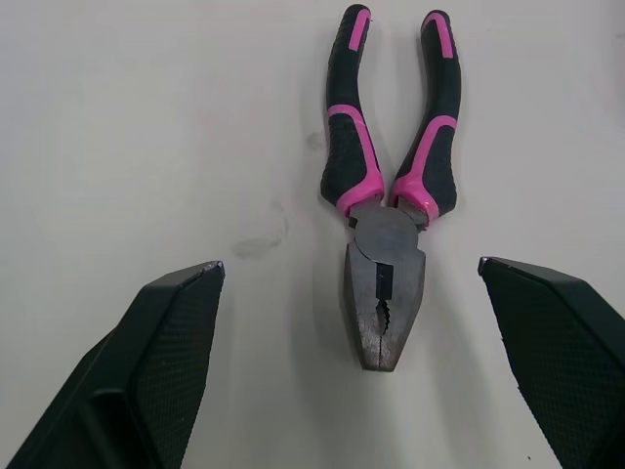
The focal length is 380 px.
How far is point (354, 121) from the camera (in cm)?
15.2
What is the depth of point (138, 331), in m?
0.064
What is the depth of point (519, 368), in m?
0.084
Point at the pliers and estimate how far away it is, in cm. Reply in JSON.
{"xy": [385, 263], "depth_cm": 12.7}
